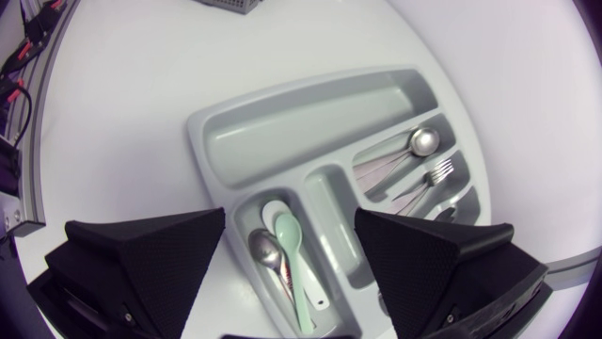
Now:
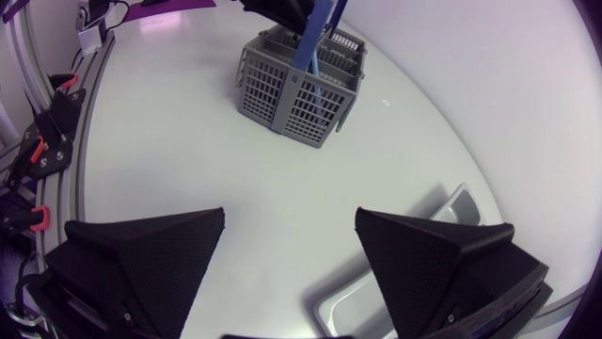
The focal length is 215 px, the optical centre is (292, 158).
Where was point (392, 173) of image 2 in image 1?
[326, 41]
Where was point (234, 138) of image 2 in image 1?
[171, 9]
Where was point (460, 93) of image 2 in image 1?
[433, 8]
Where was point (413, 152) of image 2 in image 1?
[361, 35]
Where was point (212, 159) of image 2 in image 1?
[148, 23]
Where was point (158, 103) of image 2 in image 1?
out of view
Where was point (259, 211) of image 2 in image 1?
[172, 51]
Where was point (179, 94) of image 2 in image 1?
out of view
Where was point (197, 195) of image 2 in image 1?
[129, 46]
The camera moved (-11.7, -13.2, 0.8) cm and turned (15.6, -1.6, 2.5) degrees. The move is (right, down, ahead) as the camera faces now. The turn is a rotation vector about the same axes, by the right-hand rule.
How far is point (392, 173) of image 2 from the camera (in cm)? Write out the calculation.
Match in image 1: (326, 41)
Lens distortion: too large to triangulate
Depth ≈ 34.8 cm
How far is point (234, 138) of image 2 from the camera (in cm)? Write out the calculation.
Match in image 1: (171, 9)
Lens distortion: too large to triangulate
Depth ≈ 29.8 cm
